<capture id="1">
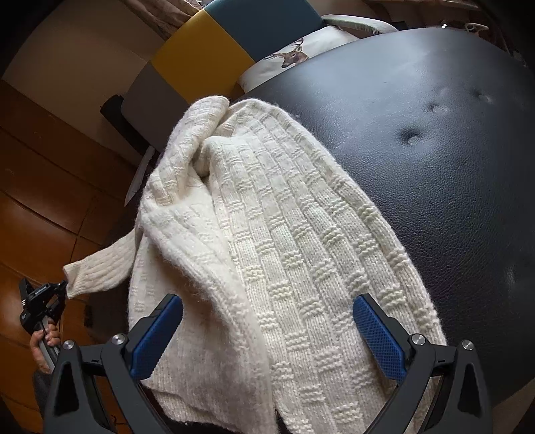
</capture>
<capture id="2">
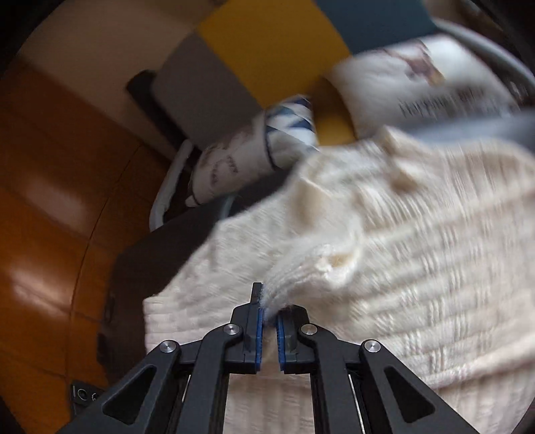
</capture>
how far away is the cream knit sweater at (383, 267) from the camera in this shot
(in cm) 12.7
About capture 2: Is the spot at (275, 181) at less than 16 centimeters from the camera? No
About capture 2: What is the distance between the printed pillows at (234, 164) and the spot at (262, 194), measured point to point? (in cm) 33.3
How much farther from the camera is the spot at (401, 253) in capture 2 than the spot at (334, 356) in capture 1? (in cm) 2.8
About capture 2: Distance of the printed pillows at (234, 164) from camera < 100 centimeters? Yes
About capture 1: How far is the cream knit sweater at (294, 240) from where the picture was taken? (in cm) 14.6
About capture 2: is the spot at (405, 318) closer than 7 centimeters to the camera No
